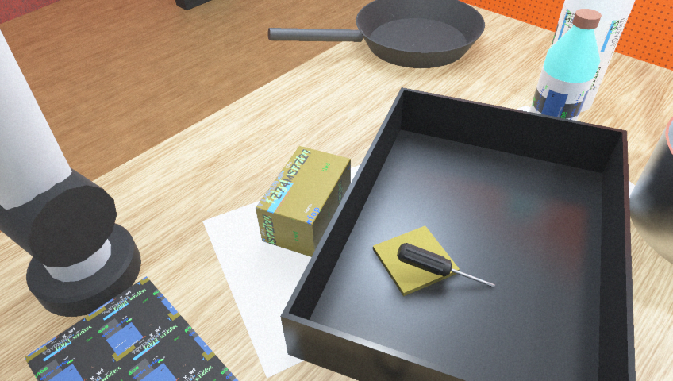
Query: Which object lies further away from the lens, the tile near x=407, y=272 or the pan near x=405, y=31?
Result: the pan
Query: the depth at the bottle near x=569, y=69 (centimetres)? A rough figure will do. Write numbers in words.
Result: sixty-three centimetres
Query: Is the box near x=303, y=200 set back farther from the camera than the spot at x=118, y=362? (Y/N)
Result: Y
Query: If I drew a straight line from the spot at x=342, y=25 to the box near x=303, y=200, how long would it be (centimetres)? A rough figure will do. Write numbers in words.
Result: two hundred fifteen centimetres
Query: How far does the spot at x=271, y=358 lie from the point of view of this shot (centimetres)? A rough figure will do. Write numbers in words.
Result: fifty centimetres
